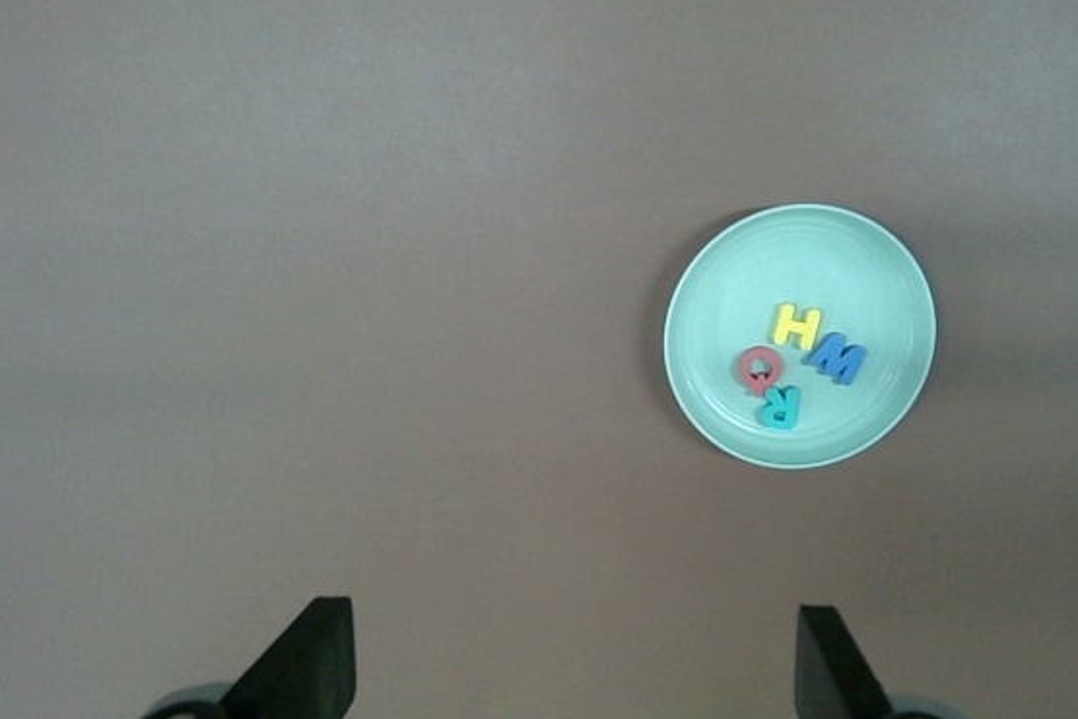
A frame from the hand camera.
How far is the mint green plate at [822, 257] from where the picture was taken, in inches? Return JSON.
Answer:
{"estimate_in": 22.0}
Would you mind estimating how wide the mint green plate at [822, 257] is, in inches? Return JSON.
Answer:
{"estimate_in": 7.8}
